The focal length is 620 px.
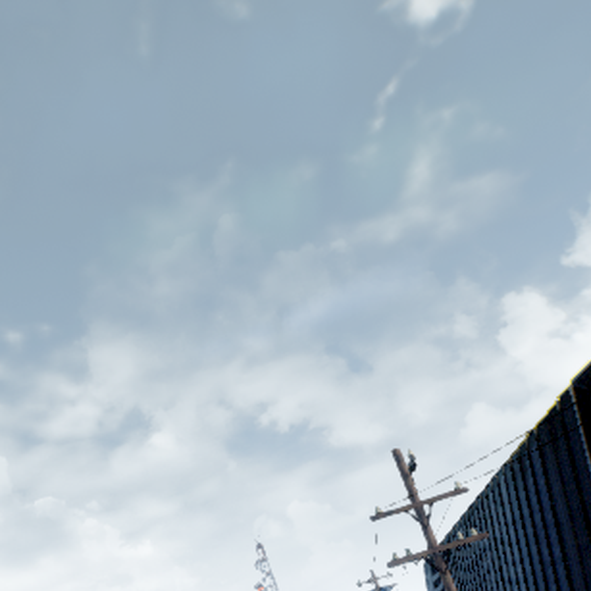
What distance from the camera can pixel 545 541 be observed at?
78.7 feet

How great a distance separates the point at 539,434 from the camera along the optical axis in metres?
24.3

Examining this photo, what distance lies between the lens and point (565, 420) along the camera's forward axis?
21657mm

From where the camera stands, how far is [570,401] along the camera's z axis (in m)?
21.1

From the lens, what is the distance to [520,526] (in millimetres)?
27237

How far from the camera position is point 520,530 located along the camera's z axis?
89.4ft

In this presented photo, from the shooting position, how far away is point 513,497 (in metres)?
28.2

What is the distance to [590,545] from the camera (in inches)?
767

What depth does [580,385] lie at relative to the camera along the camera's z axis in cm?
2092
